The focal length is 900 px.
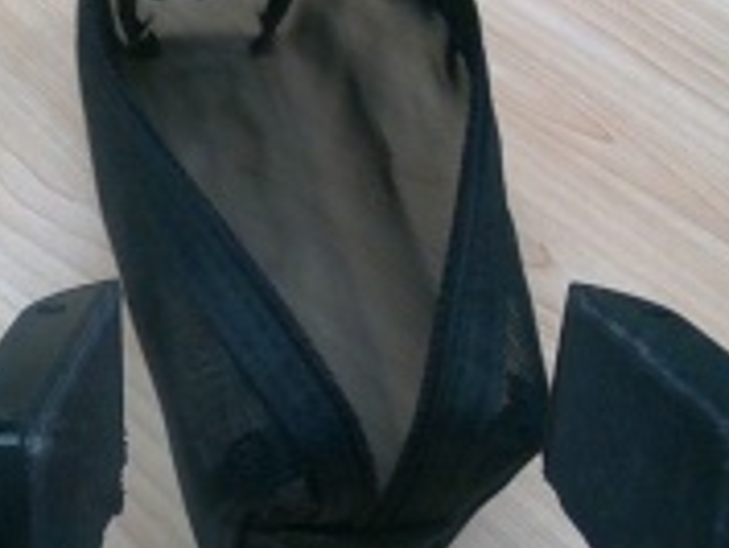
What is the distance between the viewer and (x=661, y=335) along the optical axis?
0.301 feet

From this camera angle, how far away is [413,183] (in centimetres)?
27.9

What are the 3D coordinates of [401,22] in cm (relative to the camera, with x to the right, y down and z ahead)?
(0.9, -6.7, 24.5)

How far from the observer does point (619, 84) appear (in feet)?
1.111

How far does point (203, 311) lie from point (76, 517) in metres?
0.081

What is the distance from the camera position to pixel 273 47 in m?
0.312

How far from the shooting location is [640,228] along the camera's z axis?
0.963 ft

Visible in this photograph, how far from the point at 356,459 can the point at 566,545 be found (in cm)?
8.6

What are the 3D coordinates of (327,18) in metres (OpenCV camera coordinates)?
(-0.013, -0.083, 0.296)

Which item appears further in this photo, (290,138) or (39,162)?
(290,138)

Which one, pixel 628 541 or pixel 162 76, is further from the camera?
pixel 162 76

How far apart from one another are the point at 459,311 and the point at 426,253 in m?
0.100

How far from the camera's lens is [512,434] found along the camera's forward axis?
0.551 ft

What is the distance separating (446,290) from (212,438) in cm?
5.2

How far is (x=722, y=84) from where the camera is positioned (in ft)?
1.151

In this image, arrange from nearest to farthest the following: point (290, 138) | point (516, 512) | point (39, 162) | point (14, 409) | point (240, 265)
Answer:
point (14, 409)
point (240, 265)
point (516, 512)
point (39, 162)
point (290, 138)

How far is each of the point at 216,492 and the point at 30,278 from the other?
0.107 meters

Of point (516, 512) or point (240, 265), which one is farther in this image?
point (516, 512)

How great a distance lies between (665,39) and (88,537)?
33.3cm

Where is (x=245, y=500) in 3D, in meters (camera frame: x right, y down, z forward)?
(-0.021, 0.040, 0.156)

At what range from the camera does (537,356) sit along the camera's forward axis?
177mm

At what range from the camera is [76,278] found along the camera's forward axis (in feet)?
0.784

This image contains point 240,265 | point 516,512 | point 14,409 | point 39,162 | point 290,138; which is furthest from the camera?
point 290,138
